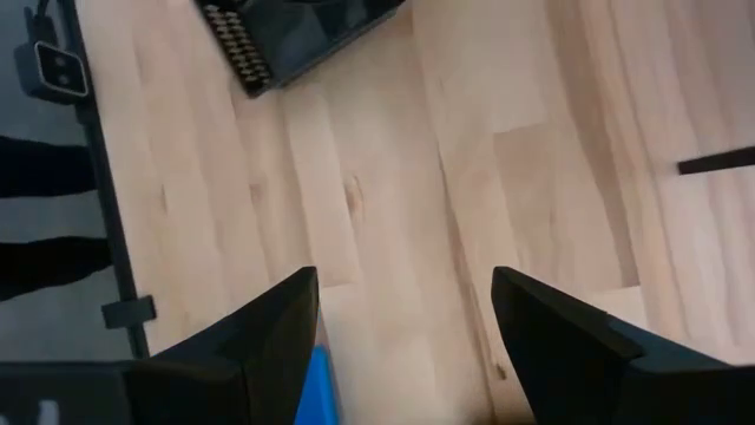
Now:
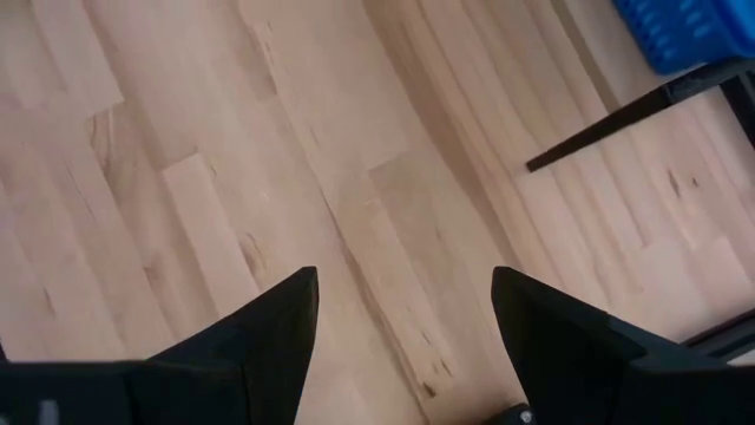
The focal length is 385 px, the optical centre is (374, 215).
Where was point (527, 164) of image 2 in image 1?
[679, 165]
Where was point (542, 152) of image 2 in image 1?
[700, 156]
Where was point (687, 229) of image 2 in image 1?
out of view
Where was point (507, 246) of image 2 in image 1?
[627, 245]
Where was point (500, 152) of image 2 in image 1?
[649, 143]
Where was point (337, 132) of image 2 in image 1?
[468, 86]
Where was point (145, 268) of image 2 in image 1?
[251, 186]
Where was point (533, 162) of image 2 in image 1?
[686, 164]
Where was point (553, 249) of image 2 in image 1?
[682, 264]
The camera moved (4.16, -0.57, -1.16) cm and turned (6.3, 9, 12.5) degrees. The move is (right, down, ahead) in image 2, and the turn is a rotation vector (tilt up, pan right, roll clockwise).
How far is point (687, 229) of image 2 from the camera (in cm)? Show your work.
Same point in image 1: out of view, so can't triangulate
Depth ~ 35.8 cm
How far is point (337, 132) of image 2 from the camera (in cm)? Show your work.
Same point in image 1: (468, 86)
Lens distortion: small
Corrected for the turn = (468, 86) rotated by (-6.3, -9, -12.5) degrees = (380, 124)
Disparity in x = 380 - 337 = 43 px
Pixels from centre = 380 - 374 = 6 px
Depth = (focal length * move right - pixels from centre * move ahead) / disparity = (385 * 4.16 - 6 * (-1.16)) / 43 = (1601.6 - (-6.96)) / 43 = 1608.56 / 43 = 37.4 cm
